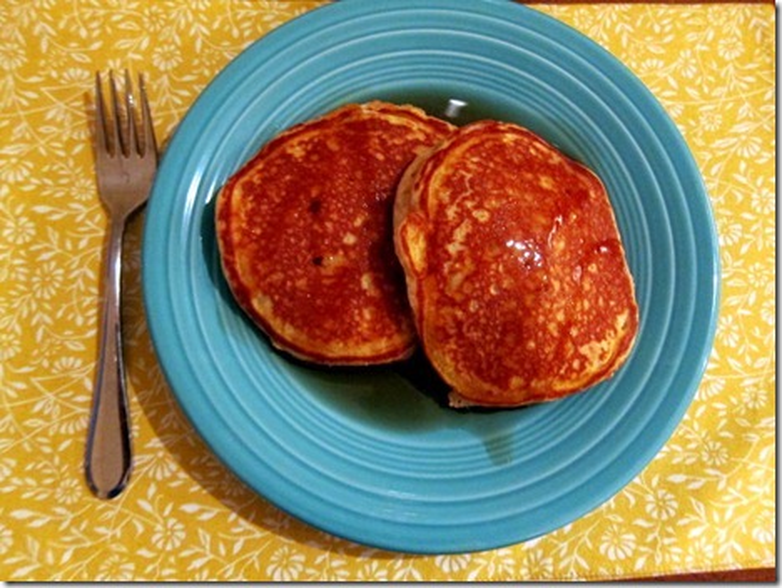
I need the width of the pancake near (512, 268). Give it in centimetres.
about 11.9 cm
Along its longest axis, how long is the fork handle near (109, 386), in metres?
about 0.123 m
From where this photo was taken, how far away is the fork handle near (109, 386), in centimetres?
about 50.1 cm
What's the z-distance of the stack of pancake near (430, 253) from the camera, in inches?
about 18.6 in
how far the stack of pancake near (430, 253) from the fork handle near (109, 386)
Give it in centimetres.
about 15.4 cm
